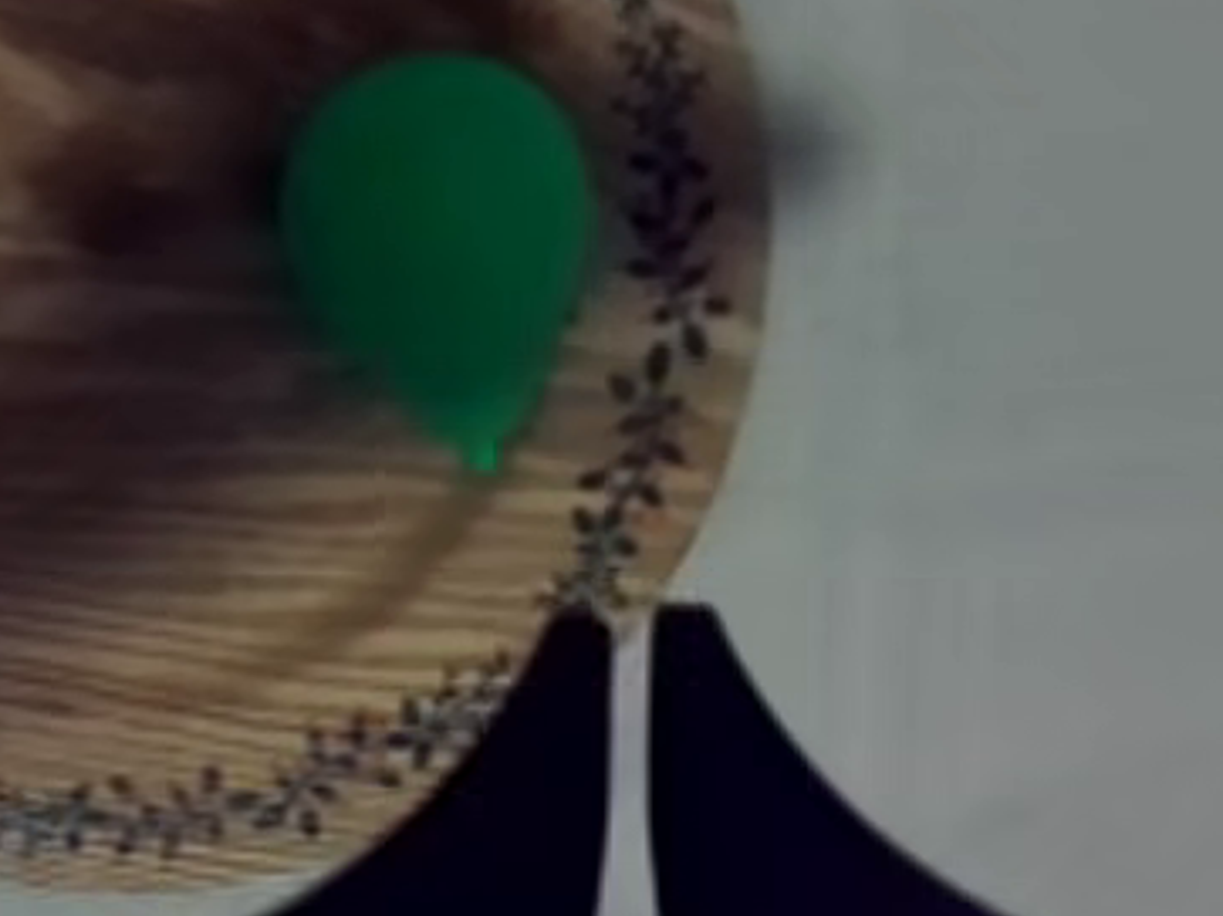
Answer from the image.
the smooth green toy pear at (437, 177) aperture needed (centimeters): 6.2
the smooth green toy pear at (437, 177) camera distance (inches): 9.3
